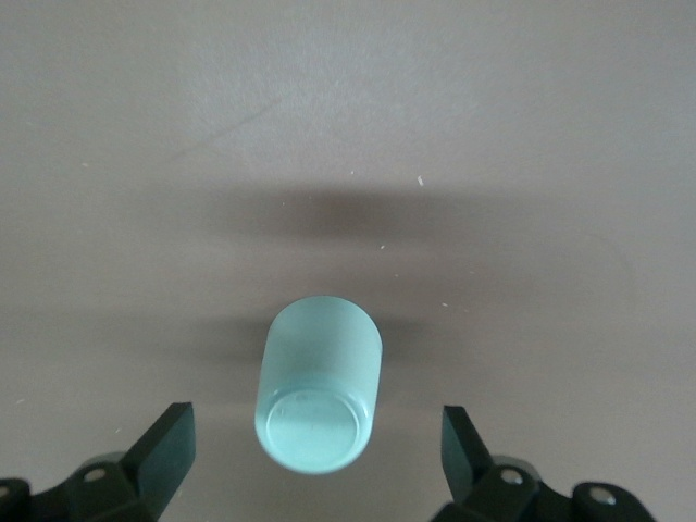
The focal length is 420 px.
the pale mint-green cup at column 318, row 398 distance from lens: 189 mm
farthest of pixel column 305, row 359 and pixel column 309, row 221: pixel column 309, row 221
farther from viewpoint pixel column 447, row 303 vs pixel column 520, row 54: pixel column 447, row 303
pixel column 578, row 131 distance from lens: 241 mm
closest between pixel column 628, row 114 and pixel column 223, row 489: pixel column 628, row 114
